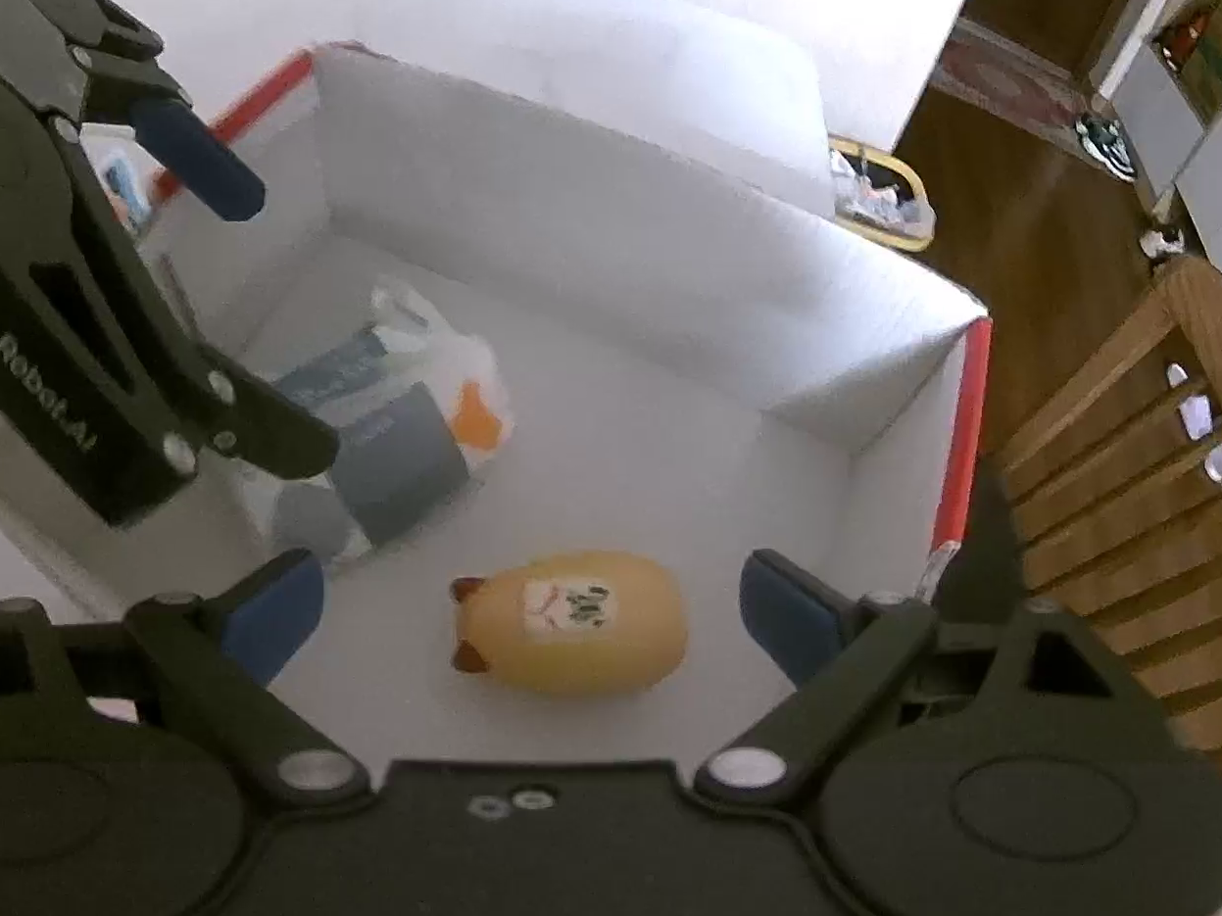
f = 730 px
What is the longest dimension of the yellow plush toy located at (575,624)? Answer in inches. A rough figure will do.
Maybe 3 inches.

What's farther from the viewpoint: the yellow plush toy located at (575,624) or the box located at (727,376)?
Probably the box.

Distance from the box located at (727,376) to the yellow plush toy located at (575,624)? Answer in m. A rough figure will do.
Straight line: 0.14 meters.

